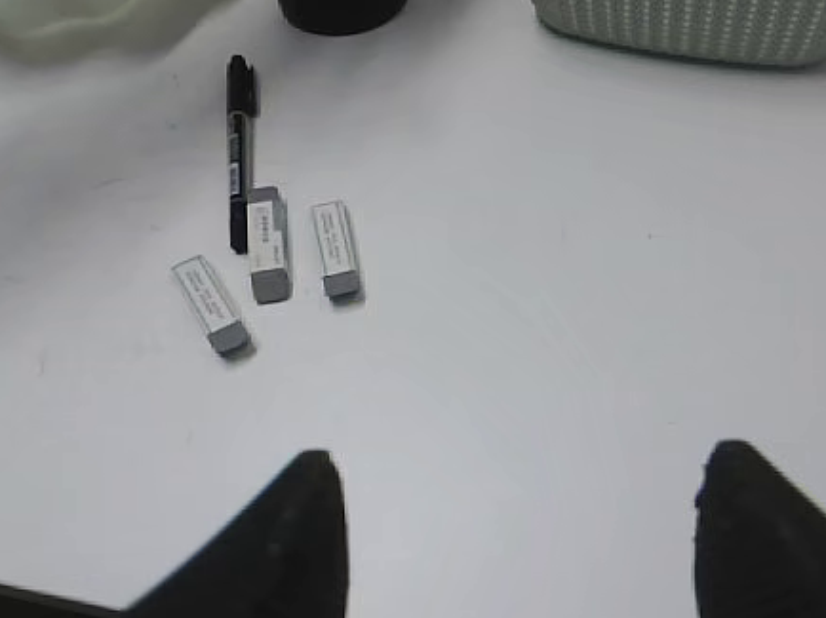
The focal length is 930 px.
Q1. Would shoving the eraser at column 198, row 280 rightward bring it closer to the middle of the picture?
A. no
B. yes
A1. B. yes

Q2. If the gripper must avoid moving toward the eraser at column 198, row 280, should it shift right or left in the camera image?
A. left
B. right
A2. B. right

